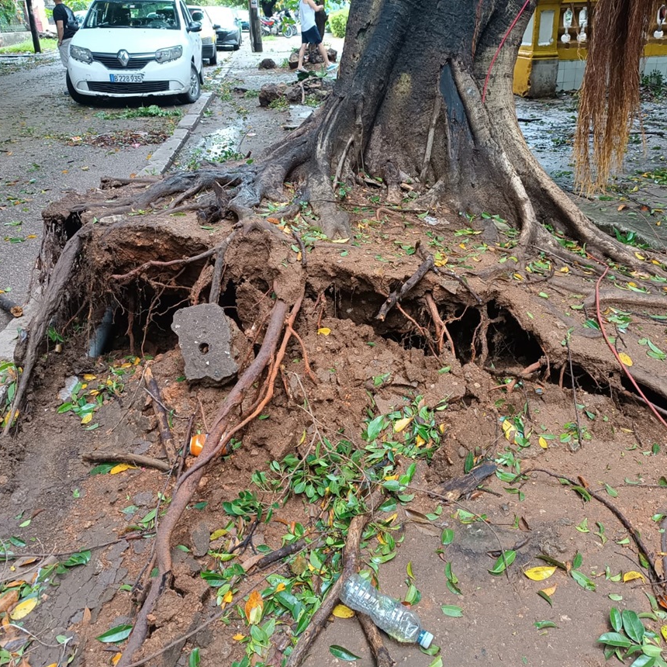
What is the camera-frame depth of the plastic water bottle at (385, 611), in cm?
209.0
